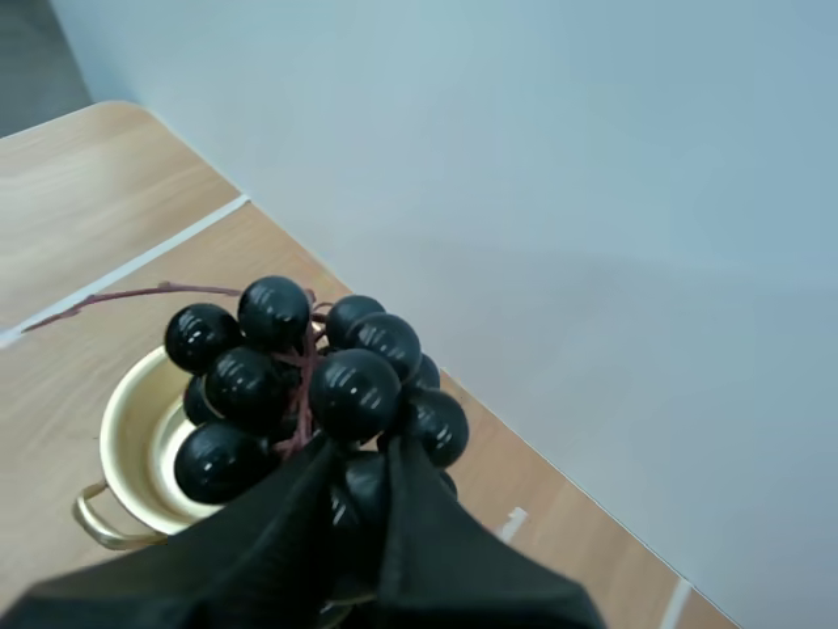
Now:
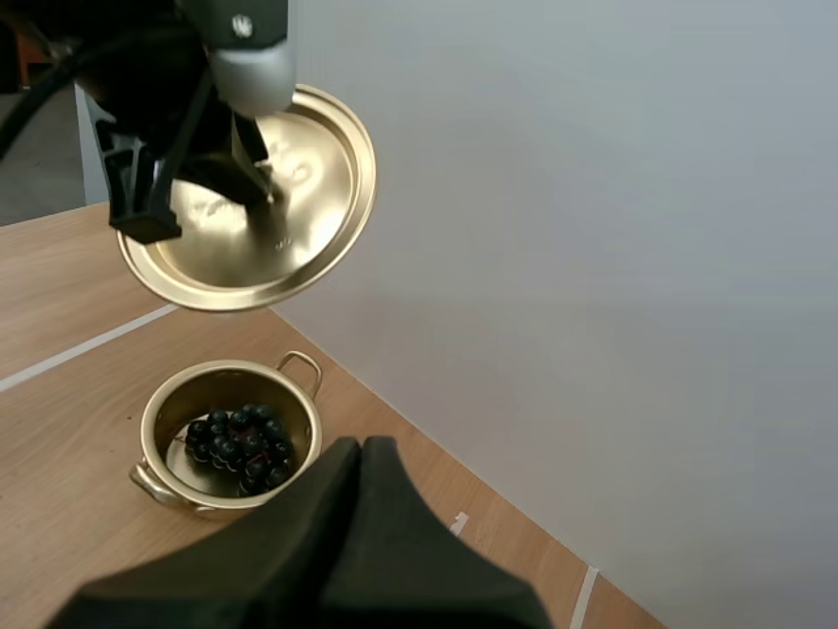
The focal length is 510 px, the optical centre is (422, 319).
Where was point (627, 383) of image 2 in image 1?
[777, 401]
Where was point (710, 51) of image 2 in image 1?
out of view
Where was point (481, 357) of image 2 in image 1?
[549, 328]
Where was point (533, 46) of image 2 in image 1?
out of view
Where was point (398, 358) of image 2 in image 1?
[441, 312]
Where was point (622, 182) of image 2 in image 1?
out of view
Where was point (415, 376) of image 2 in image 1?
[464, 337]
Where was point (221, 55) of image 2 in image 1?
out of view
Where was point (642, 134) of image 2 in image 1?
out of view
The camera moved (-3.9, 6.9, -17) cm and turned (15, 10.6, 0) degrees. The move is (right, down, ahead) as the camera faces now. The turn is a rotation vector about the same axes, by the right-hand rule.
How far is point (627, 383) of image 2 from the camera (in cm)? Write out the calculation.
Match in image 1: (777, 401)
Lens distortion: small
With the camera's turn undone = (777, 401) rotated by (-15, -10.6, 0) degrees = (672, 531)
Disparity in y = 531 - 383 = 148 px
Pixels from centre = 531 - 319 = 212 px
Depth = (focal length * move down - pixels from centre * move ahead) / disparity = (510 * 6.9 - 212 * (-17)) / 148 = (3519 - (-3604)) / 148 = 7123 / 148 = 48.1 cm
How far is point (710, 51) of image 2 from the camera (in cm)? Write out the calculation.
Match in image 1: out of view, so can't triangulate
Depth ≈ 34.3 cm
